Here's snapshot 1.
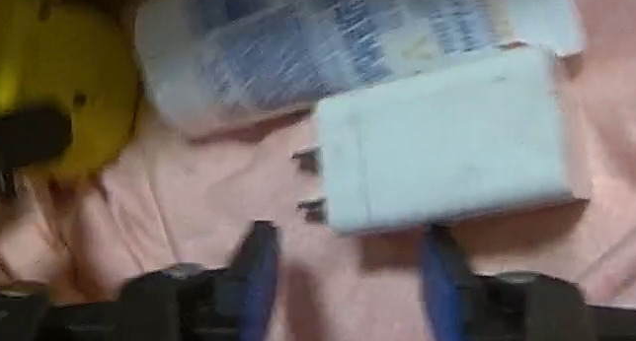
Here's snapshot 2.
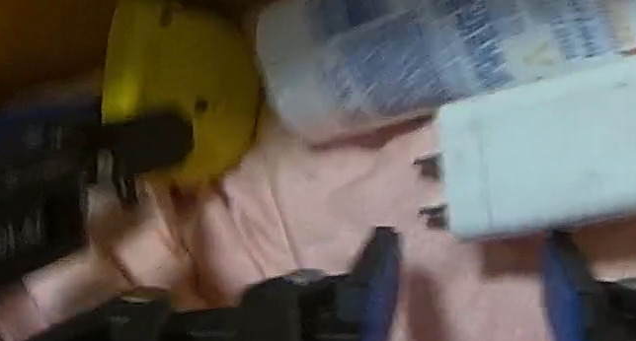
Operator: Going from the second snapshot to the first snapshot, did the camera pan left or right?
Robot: Right
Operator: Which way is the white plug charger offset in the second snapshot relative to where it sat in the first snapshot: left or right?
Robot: Right
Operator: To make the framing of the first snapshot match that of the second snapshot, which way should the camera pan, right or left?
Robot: Left
